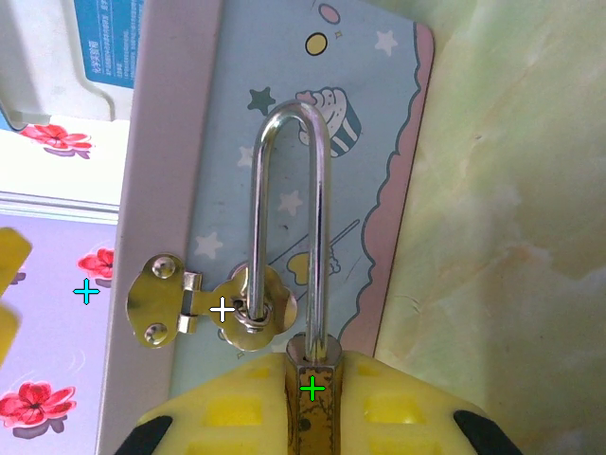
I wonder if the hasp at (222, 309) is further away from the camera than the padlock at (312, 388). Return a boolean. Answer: True
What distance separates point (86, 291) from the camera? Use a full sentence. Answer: The camera's distance to point (86, 291) comes out to 29.0 inches.
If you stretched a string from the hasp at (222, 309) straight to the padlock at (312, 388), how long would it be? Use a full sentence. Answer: The distance from the hasp at (222, 309) to the padlock at (312, 388) is 1.4 inches.
